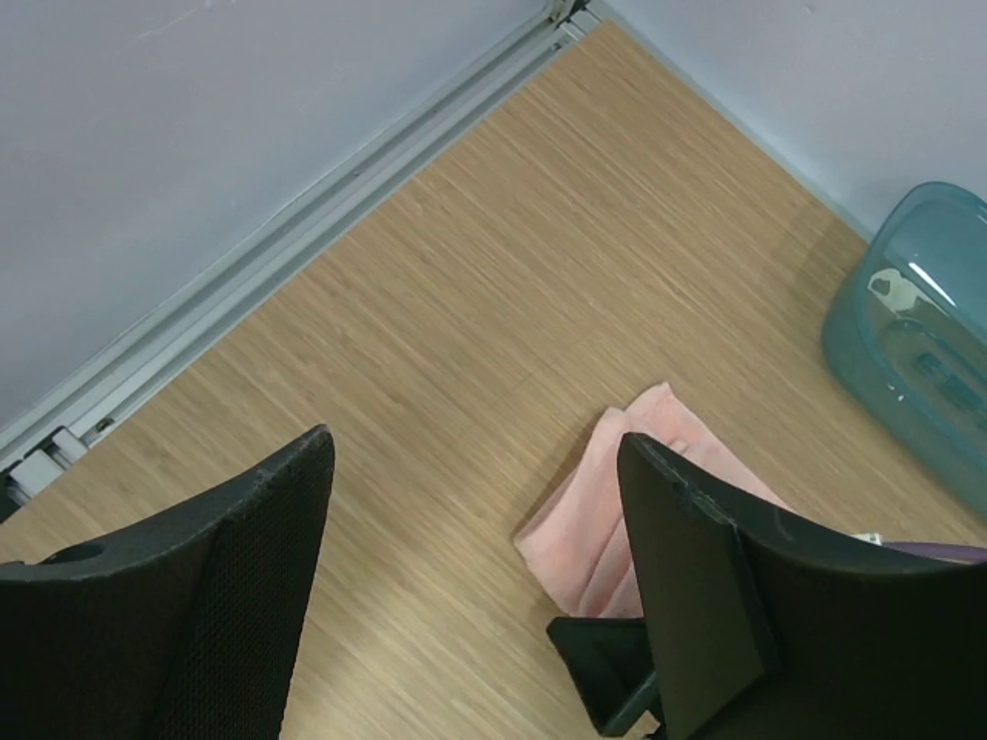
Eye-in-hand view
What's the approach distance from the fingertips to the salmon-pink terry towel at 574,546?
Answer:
About 0.101 m
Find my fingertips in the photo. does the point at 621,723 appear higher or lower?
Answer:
Lower
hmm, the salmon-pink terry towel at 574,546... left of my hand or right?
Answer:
Right
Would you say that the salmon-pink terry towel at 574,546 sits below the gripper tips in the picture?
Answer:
Yes
